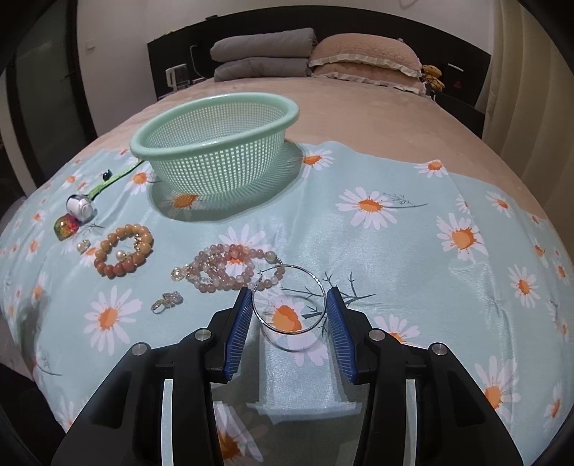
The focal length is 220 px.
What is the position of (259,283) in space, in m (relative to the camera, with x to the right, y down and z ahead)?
(-0.020, 0.034, 0.164)

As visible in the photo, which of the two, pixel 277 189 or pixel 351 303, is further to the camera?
pixel 277 189

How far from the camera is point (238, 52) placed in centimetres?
95.4

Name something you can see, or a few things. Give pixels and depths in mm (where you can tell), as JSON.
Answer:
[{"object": "pink bead bracelet", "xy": [230, 249]}, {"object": "daisy cloth", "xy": [413, 251], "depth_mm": 168}, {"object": "orange bracelet", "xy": [108, 267]}, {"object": "green basket", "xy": [215, 169], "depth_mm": 190}]

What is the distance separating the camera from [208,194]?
228mm

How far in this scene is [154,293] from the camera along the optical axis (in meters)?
0.153

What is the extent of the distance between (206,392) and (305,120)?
44.3 cm

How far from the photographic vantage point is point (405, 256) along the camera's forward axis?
0.166 metres

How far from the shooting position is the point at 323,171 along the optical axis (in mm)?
239

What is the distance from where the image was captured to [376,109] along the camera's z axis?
48.1 cm

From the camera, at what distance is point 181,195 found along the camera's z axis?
236mm

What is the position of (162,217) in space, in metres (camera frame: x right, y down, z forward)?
(-0.135, -0.023, 0.213)

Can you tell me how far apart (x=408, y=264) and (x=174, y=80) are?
6.408 feet

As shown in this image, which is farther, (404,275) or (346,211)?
(346,211)

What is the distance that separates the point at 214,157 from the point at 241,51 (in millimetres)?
1317

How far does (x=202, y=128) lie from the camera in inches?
12.08

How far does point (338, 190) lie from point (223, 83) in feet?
3.729

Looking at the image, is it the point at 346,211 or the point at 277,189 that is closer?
the point at 346,211
